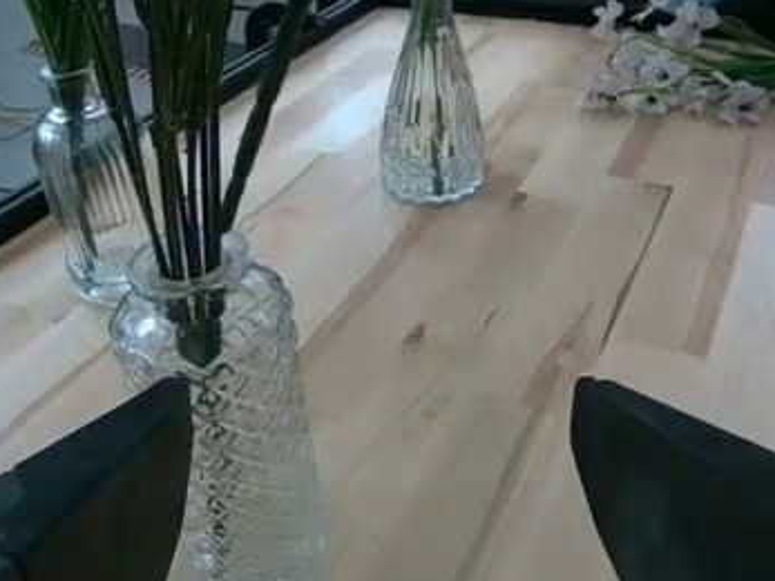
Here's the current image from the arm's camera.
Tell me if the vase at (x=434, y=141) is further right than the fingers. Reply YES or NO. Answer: YES
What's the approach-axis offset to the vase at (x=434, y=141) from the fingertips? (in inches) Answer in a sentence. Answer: Along where the gripper points, the separation between its tips and the vase at (x=434, y=141) is 13.9in.
